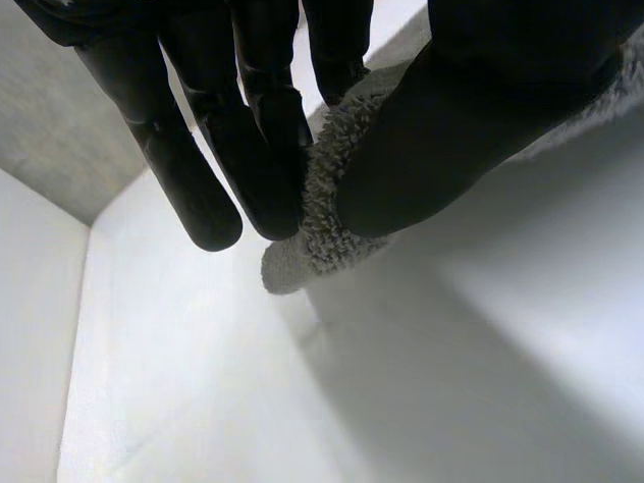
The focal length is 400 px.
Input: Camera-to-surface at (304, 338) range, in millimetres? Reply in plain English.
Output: 272 millimeters from the camera.
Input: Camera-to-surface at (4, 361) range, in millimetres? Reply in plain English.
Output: 386 millimeters from the camera.
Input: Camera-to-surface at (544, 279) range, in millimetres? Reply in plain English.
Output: 212 millimeters from the camera.
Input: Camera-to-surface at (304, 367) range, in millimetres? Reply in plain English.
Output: 259 millimeters from the camera.
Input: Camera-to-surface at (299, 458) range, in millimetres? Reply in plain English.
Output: 230 millimeters from the camera.
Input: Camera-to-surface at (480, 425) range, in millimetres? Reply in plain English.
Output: 192 millimeters from the camera.
